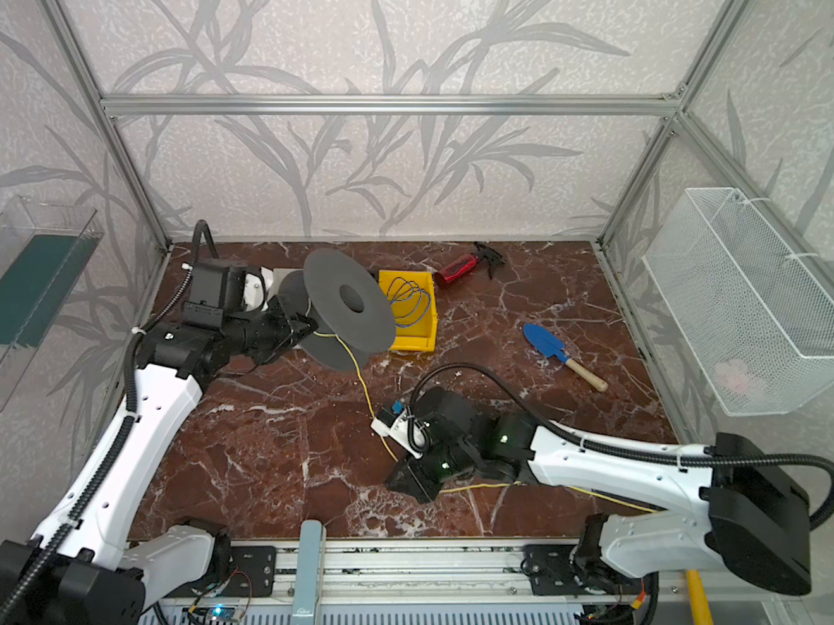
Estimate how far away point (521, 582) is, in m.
0.745
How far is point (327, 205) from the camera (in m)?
1.203
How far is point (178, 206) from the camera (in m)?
1.193
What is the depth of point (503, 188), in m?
1.170
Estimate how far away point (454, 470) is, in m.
0.666
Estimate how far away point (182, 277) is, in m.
1.165
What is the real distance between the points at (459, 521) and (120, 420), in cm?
60.5
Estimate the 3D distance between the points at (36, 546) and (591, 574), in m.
0.670
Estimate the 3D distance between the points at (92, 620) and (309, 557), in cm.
40.5
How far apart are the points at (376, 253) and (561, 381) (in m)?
0.531
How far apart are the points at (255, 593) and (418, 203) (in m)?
0.890
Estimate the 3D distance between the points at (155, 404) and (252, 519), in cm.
44.7
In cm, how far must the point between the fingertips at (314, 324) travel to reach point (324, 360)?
6.2
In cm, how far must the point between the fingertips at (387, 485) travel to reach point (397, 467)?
6.3
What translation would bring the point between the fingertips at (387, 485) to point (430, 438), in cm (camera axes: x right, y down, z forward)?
6.8, -8.2, -1.8
